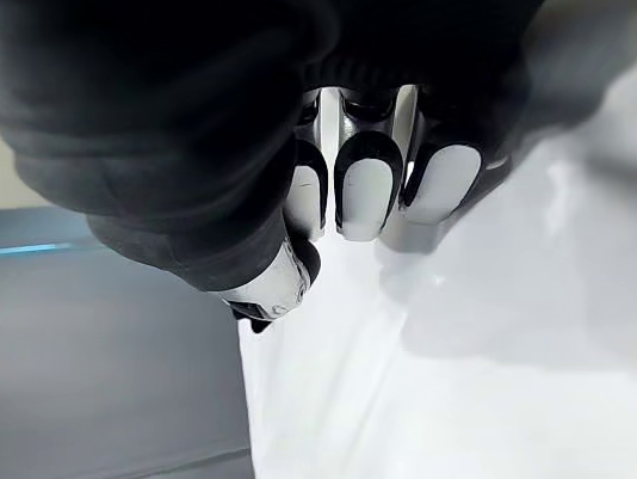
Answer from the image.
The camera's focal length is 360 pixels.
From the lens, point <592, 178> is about 86 millimetres away.
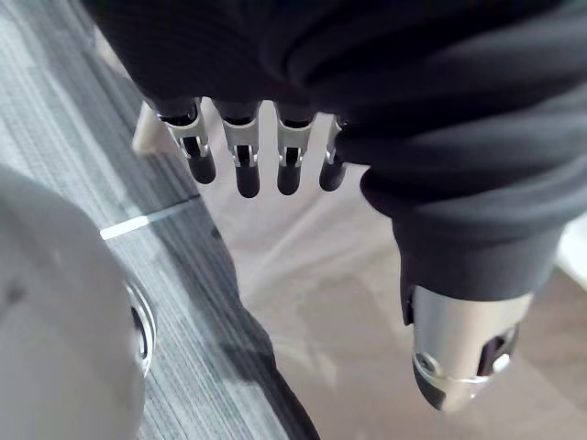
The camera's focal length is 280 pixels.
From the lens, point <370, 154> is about 63 millimetres away.
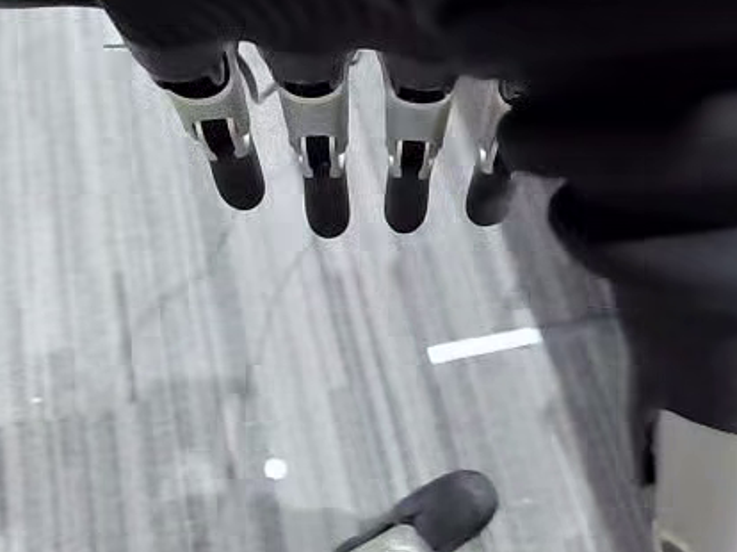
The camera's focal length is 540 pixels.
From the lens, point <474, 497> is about 545 millimetres away.
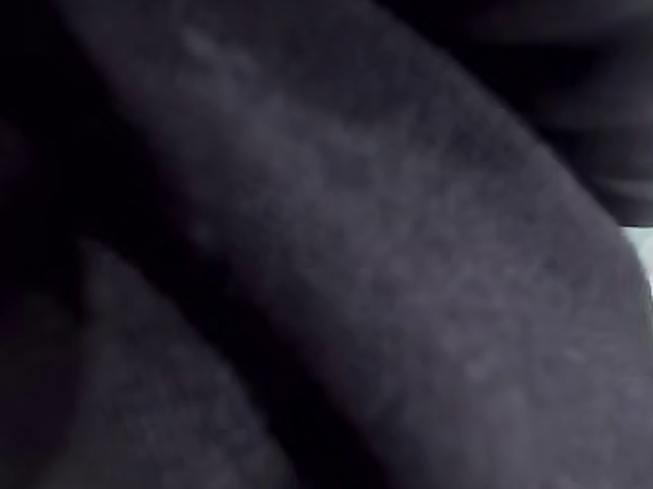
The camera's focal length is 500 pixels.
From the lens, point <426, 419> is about 51 millimetres away.
